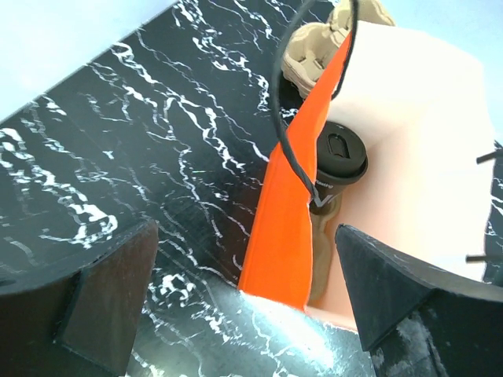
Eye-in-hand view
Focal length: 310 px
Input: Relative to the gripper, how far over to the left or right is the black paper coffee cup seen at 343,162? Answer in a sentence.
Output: The arm's lateral step to align the jaws with the black paper coffee cup seen at 343,162 is 3.8 in right.
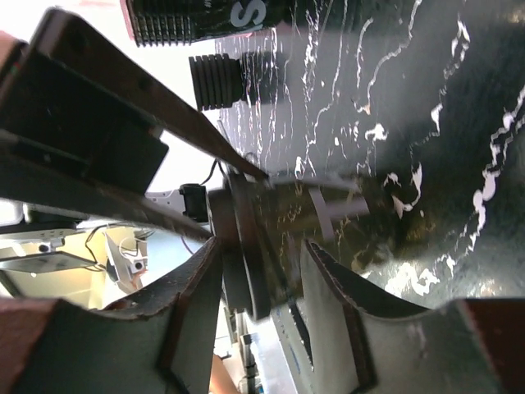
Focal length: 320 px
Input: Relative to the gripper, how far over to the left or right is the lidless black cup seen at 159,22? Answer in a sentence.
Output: The arm's lateral step to align the jaws with the lidless black cup seen at 159,22 is 3.3 in left.
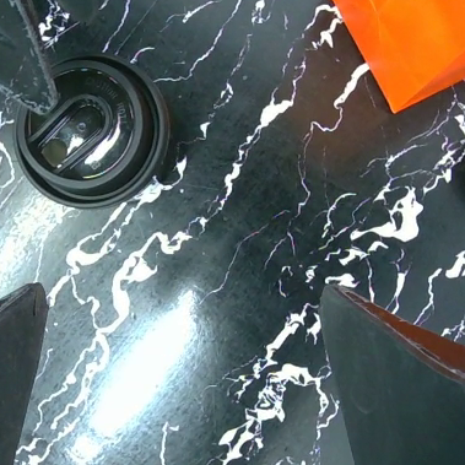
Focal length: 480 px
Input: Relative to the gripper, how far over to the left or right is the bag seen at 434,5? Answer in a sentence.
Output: The arm's lateral step to align the jaws with the bag seen at 434,5 is 5.3 in right.
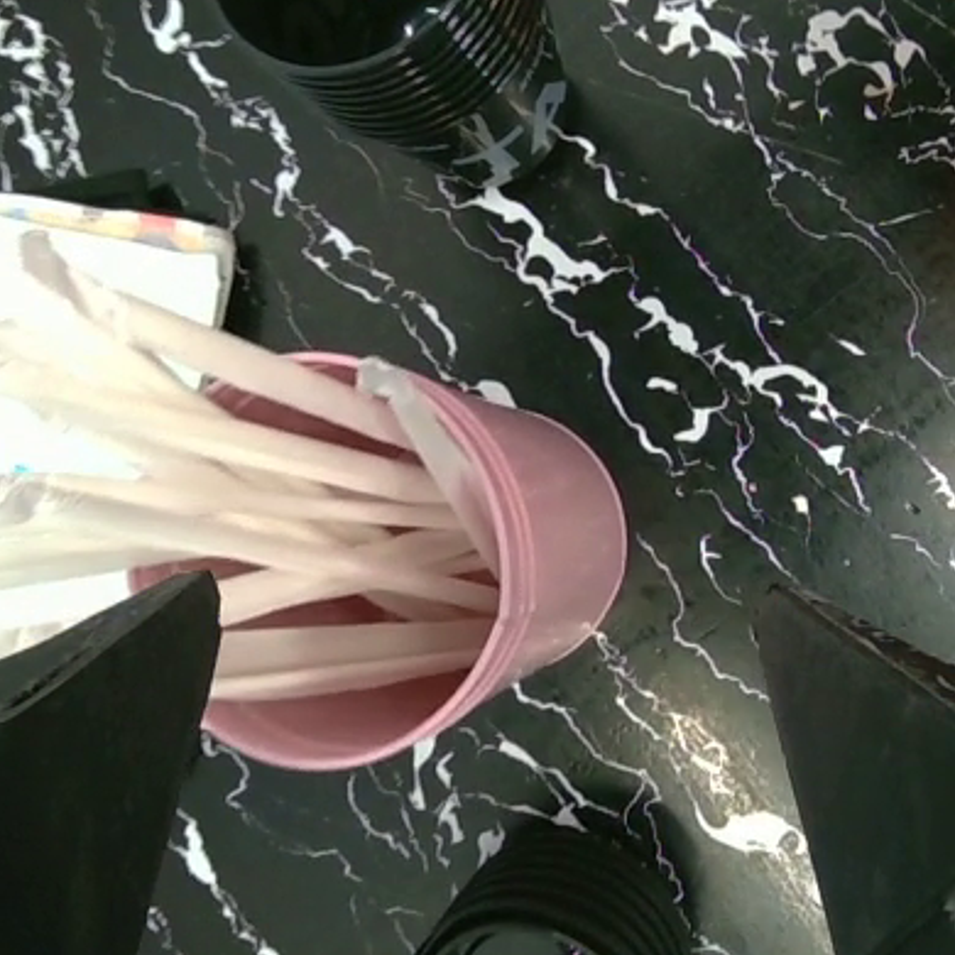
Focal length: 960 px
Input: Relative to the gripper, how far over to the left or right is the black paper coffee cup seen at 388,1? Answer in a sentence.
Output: The arm's lateral step to align the jaws with the black paper coffee cup seen at 388,1 is 1.5 in left.
